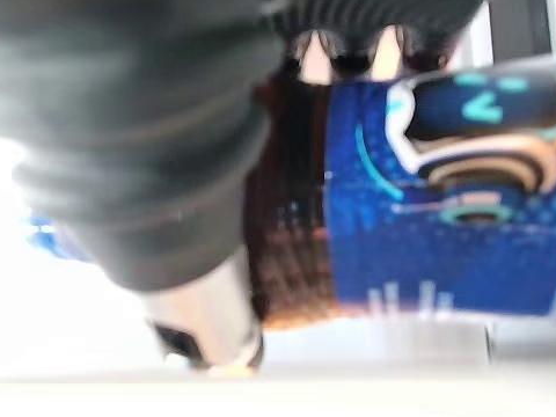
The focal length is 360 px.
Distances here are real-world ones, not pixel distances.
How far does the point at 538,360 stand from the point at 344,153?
82 mm

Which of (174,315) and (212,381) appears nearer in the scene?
(174,315)

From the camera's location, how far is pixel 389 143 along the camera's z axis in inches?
2.74

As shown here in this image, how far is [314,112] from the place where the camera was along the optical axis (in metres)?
0.077

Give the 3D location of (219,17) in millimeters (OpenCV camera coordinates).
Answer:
(-6, -21, 43)

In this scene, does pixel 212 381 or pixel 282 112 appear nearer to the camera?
pixel 282 112

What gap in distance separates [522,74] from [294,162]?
45mm

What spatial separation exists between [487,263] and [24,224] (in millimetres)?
101

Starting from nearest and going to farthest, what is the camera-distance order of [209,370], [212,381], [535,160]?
1. [535,160]
2. [209,370]
3. [212,381]

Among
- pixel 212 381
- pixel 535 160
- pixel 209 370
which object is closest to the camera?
pixel 535 160

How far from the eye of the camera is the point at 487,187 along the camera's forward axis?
6.4cm

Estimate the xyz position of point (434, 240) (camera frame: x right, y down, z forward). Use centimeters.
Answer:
(3.0, 0.6, 6.8)

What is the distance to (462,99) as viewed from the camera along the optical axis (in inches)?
2.68

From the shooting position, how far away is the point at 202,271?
0.066m

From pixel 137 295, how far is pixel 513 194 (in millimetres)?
70

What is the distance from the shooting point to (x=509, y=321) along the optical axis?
0.072 meters

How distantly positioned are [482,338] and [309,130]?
0.091 metres

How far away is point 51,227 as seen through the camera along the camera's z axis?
8.2 centimetres

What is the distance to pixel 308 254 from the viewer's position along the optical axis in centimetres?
7.5

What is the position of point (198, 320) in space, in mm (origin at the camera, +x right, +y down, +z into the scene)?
(-16, 23, 73)

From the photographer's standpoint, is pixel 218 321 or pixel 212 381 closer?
pixel 218 321

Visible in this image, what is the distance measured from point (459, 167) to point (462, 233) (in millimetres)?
12

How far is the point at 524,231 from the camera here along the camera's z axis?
6.4cm
